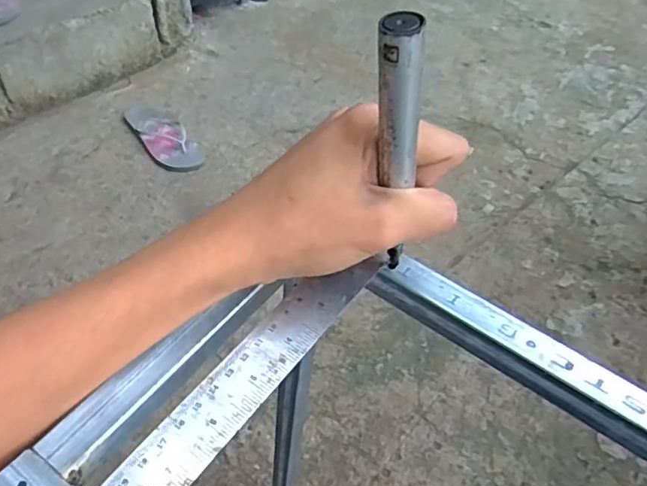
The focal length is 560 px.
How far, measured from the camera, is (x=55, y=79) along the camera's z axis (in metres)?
1.23

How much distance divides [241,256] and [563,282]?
0.96m

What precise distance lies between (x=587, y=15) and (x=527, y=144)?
2.007ft

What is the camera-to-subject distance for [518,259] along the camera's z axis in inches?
43.25

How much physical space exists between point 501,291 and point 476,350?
81.2 centimetres

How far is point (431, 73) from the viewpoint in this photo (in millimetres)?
1441

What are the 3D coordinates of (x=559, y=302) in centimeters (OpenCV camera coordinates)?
(42.3, 10.8, 104.2)

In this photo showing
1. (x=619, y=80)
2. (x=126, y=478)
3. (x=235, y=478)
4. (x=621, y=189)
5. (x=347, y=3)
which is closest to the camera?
(x=126, y=478)

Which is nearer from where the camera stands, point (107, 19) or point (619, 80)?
point (107, 19)

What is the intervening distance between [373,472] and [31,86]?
104.9 cm

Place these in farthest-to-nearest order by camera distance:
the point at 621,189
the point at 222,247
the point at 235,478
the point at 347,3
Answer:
the point at 347,3, the point at 621,189, the point at 235,478, the point at 222,247

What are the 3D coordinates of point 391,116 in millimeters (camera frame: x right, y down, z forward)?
(26, -49, 221)

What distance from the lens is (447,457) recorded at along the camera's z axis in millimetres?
843

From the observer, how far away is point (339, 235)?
23.9 cm

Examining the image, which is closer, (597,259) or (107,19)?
(597,259)

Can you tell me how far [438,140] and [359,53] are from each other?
1.33 metres

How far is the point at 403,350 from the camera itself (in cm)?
95.3

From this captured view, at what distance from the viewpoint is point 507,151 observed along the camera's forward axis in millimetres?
1299

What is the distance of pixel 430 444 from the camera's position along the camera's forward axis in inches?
33.64

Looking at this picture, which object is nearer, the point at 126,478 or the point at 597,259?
the point at 126,478

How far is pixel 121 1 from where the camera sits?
1.26m

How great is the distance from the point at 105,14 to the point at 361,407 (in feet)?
3.30

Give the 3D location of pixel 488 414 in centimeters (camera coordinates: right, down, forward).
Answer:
(25.6, 26.9, 89.5)
